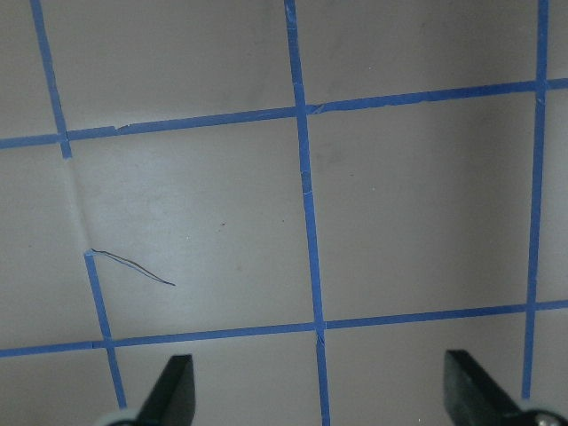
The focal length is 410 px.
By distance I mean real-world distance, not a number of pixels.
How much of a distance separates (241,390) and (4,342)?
28.6cm

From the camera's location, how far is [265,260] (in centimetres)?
45.6

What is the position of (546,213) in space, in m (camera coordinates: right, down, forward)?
(0.277, 0.000, 0.438)

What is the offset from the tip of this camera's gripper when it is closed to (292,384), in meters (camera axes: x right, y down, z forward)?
(-0.004, 0.148, 0.333)

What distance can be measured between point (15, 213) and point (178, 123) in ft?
0.681

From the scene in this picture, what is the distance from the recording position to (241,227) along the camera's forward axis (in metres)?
0.447

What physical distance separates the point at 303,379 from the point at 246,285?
13.7cm

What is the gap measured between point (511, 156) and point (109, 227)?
0.431 m

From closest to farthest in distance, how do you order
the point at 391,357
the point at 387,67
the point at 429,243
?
the point at 387,67 < the point at 429,243 < the point at 391,357

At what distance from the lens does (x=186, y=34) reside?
400mm

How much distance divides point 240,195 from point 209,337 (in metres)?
0.173

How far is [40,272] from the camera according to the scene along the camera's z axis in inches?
18.22

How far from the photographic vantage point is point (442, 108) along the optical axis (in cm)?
41.4

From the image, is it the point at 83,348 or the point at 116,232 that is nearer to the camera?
the point at 116,232

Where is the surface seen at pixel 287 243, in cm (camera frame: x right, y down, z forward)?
(0.2, 3.3, 45.0)

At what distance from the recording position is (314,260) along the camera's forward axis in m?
0.455

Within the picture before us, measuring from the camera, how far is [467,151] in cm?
42.3

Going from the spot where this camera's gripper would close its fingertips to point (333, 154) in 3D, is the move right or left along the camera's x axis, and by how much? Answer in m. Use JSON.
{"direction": "right", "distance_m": 0.037}

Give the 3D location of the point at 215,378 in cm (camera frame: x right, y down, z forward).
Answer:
(-8.4, 19.8, 49.3)

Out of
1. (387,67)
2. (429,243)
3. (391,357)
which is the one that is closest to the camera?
(387,67)

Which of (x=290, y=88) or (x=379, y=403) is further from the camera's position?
(x=379, y=403)

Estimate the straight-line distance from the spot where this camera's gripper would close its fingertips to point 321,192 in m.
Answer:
0.288

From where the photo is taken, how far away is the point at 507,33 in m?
0.396

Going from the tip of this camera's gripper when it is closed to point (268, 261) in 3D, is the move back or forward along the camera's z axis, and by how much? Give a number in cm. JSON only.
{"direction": "forward", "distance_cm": 29.6}

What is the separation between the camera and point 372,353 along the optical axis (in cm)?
48.1

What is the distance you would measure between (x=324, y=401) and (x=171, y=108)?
0.379m
